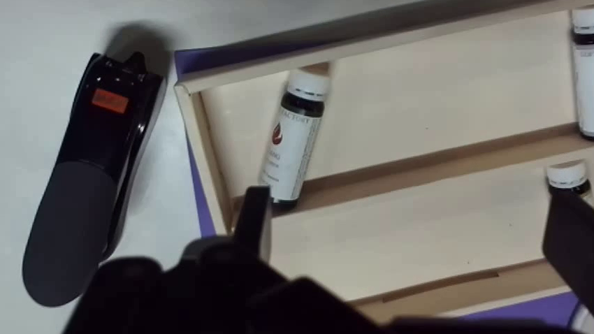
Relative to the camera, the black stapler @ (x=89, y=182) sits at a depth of 23.9 centimeters.
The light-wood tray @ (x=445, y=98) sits 29.8 centimeters from the camera.
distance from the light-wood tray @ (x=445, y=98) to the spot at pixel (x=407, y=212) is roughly 7.8 centimeters
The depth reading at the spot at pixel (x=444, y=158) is 31.1 centimeters.
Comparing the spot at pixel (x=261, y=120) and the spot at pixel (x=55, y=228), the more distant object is the spot at pixel (x=261, y=120).
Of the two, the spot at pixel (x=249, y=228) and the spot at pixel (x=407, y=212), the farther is the spot at pixel (x=407, y=212).
